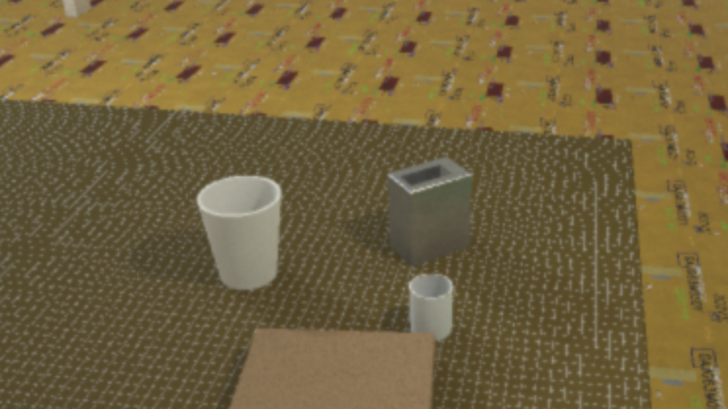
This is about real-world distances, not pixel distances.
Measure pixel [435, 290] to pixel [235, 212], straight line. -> About 205 mm.
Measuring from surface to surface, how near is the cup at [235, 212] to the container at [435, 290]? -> About 136 mm.
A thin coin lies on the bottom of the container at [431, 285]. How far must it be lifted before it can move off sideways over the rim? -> About 37 mm.
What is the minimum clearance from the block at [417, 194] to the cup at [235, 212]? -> About 99 mm.
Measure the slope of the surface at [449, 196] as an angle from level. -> About 90°.
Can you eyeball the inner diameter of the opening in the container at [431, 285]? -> About 33 mm.
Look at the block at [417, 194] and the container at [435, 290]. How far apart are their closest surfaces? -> About 76 mm.
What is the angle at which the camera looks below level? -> About 30°.
